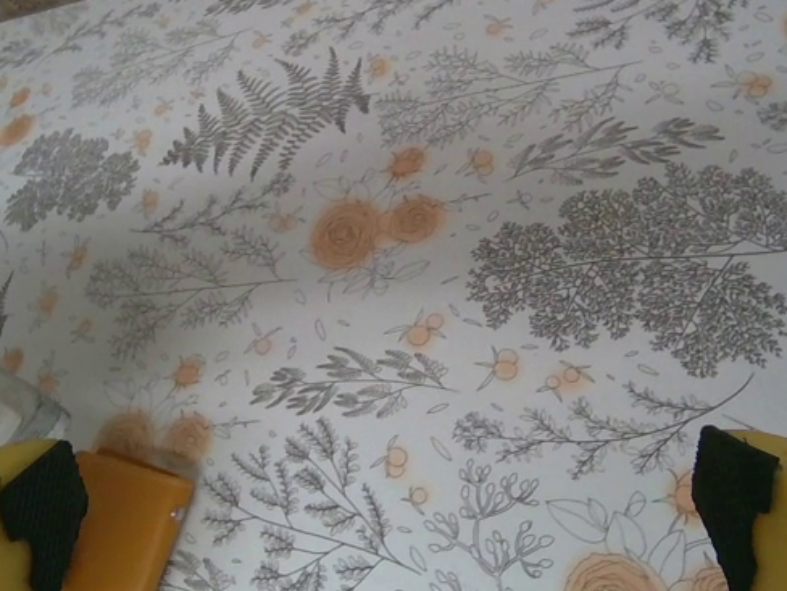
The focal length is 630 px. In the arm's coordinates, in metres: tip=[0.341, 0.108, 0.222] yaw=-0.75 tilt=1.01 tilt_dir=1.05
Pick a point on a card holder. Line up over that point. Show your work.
Card holder: pixel (124, 533)
Where the gripper would land: (551, 546)
Gap right in the image ~ -0.201 m
Gap up in the image ~ 0.011 m
Image right, in the arm's axes = (cos(yaw), sin(yaw)) = (cos(-0.75), sin(-0.75)) = (0.732, -0.682)
Image up, in the arm's axes = (-sin(yaw), cos(yaw)) = (0.682, 0.732)
Move = gap right * image right + gap up * image up = -0.201 * (0.732, -0.682) + 0.011 * (0.682, 0.732) = (-0.140, 0.145) m
Goal = tip + move = (0.341, 0.108) + (-0.140, 0.145) = (0.201, 0.253) m
Length of the move = sqrt((-0.140)**2 + 0.145**2) = 0.202 m
Already lined up (within 0.02 m)? 0.202 >= 0.02, so no
